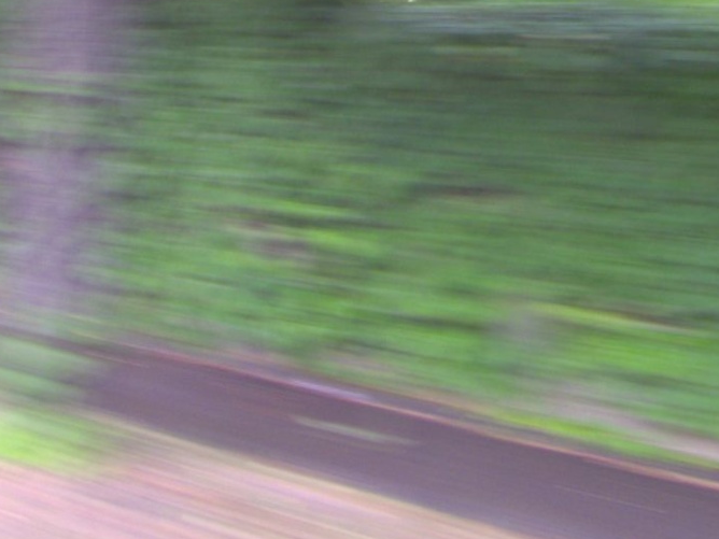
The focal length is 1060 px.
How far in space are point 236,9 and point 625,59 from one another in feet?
8.51

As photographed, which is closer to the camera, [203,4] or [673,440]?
[673,440]

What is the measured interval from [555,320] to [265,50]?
2510 mm

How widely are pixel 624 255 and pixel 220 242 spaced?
256 centimetres

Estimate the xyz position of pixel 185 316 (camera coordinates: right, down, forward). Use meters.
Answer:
(-1.20, 0.32, 7.24)

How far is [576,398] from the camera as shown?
268 inches

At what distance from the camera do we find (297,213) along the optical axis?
7131 millimetres

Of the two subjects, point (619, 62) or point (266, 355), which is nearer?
point (619, 62)

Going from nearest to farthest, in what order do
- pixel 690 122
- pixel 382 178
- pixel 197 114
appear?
pixel 690 122 < pixel 382 178 < pixel 197 114

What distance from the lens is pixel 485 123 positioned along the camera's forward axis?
22.2 feet

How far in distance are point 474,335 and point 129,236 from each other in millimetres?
2602

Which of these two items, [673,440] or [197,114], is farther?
[197,114]

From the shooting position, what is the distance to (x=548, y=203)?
6673mm

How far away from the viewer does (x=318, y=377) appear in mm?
6988

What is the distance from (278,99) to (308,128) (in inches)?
12.0

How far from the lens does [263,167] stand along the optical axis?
7.08 metres

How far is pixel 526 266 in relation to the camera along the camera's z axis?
675 cm

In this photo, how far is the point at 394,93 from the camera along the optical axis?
6.97 meters

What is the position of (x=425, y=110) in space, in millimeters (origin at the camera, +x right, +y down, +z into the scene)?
(413, -986, 6925)

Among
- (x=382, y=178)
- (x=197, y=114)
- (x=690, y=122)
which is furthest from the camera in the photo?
(x=197, y=114)

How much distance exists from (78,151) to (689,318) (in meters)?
3.92

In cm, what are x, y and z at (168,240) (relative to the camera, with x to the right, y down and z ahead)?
(-136, -20, 750)

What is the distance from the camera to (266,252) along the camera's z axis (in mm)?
7169
